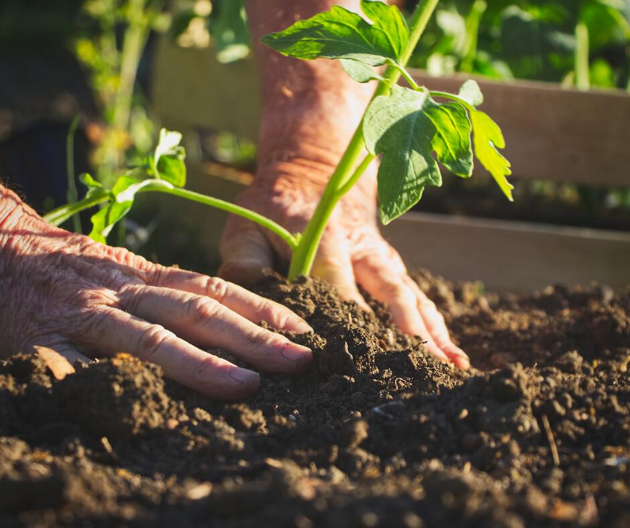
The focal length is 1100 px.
farther from viewpoint the surface at <11, 415> vs the leaf stem at <176, 191>:
leaf stem at <176, 191>
the surface at <412, 450> observed depth (cm):
52
the surface at <131, 384> distance from lens (cm):
54
